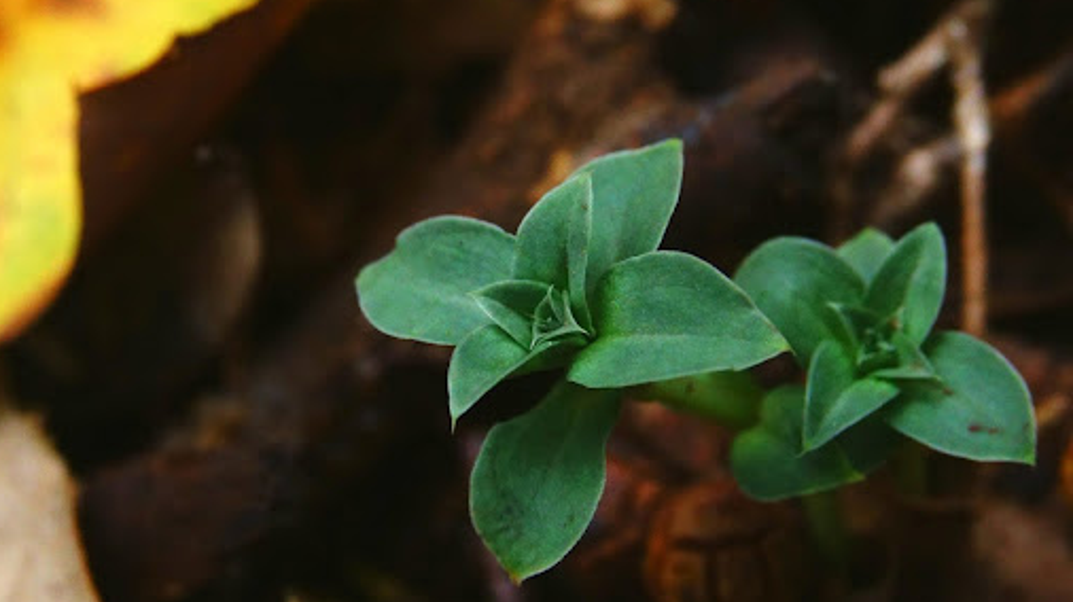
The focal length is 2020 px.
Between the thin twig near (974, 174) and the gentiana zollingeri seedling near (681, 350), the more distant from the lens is the thin twig.
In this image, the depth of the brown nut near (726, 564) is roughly 116 mm.
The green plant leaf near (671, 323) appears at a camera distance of 102 mm.
